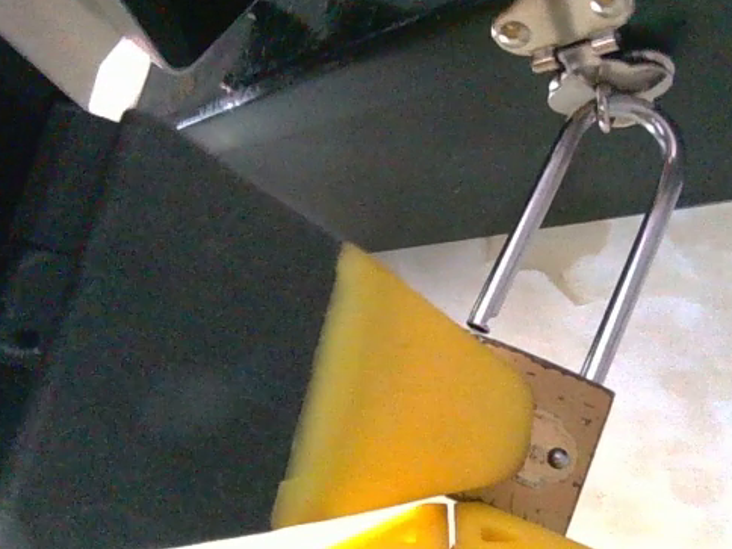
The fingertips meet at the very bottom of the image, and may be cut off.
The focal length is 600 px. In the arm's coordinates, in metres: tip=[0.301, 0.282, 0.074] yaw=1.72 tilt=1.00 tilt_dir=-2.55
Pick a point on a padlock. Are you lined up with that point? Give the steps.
Padlock: pixel (572, 403)
Spot straight below the gripper: (450, 535)
Gap right in the image ~ 0.021 m
Gap up in the image ~ 0.019 m
Image right, in the arm's axes = (cos(yaw), sin(yaw)) = (cos(1.72), sin(1.72)) = (-0.149, 0.989)
Image up, in the arm's axes = (-sin(yaw), cos(yaw)) = (-0.989, -0.149)
Move = gap right * image right + gap up * image up = 0.021 * (-0.149, 0.989) + 0.019 * (-0.989, -0.149) = (-0.022, 0.018) m
Goal = tip + move = (0.301, 0.282) + (-0.022, 0.018) = (0.279, 0.300) m
Length of the move = sqrt((-0.022)**2 + 0.018**2) = 0.028 m
Lined up (within 0.02 m)? 0.028 >= 0.02, so no
